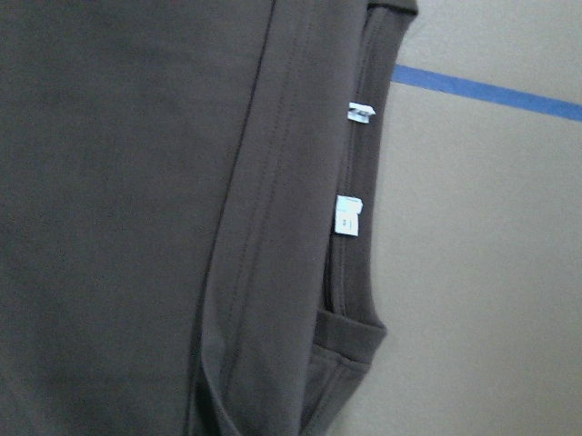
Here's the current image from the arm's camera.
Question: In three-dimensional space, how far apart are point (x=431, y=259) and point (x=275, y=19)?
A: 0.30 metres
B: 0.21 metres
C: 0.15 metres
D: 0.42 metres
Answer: C: 0.15 metres

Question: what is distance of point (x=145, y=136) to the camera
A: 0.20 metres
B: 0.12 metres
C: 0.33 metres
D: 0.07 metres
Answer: A: 0.20 metres

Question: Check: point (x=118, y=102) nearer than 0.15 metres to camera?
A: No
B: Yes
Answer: A: No

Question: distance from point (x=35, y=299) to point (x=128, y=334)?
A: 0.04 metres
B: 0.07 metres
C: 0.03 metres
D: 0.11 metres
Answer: A: 0.04 metres

